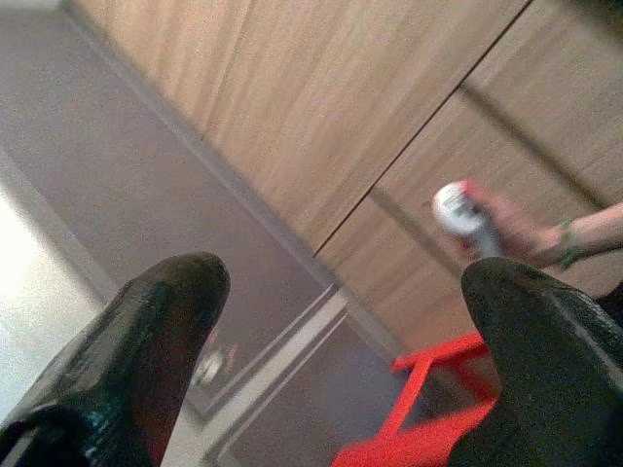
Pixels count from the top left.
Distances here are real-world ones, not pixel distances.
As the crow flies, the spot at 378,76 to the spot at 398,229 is 13.5 in.
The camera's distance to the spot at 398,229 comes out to 36.4 in.
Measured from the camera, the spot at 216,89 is 41.7 in away.
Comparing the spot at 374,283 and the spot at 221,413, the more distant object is the spot at 374,283.
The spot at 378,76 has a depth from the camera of 31.2 in.
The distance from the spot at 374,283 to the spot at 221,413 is 19.0 in.
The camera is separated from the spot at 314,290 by 42.4 in.
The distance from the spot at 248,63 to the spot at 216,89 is 5.7 in.
